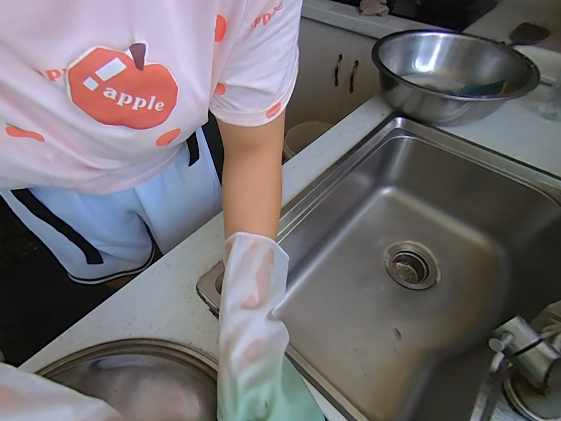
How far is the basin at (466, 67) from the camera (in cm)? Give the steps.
Edge pixels: (371, 57), (540, 73)
Actual span ≈ 39.3 cm
Span in the image = sqrt((540 - 371)^2 + (73 - 57)^2) = 170 px
Focal length ≈ 280 px
Depth = focal length * actual span / span in the image = 280 * 39.3 / 170 = 64.7 cm
